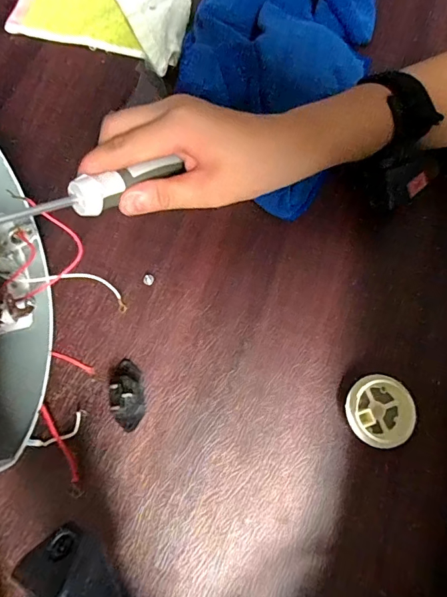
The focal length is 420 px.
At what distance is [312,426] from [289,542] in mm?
75

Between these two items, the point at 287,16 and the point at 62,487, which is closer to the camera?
the point at 62,487

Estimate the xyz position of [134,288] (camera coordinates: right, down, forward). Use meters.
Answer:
(-0.072, -0.010, 0.347)

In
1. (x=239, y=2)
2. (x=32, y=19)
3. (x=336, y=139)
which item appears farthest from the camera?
(x=32, y=19)

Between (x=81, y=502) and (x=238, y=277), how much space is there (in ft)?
0.632

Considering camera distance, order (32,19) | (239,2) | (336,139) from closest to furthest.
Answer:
(336,139)
(239,2)
(32,19)

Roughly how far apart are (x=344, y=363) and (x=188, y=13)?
1.183 ft

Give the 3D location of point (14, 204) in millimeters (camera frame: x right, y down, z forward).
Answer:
(-160, -73, 323)

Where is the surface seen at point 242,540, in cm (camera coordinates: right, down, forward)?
(1.3, 16.1, 31.0)

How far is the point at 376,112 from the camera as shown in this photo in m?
0.271

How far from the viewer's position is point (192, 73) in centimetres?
36.3

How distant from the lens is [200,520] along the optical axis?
0.313 m

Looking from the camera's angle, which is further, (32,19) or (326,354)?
(32,19)

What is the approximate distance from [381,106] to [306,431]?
0.778 feet

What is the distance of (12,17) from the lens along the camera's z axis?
0.406 m

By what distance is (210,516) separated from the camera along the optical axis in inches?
12.37

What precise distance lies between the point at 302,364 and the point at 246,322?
53mm

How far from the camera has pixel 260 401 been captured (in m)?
0.329

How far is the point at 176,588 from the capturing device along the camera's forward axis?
11.99 inches

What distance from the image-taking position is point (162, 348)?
0.336 metres

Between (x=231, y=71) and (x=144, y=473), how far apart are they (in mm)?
331

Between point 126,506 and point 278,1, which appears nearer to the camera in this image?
point 126,506

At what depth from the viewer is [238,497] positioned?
0.316 metres
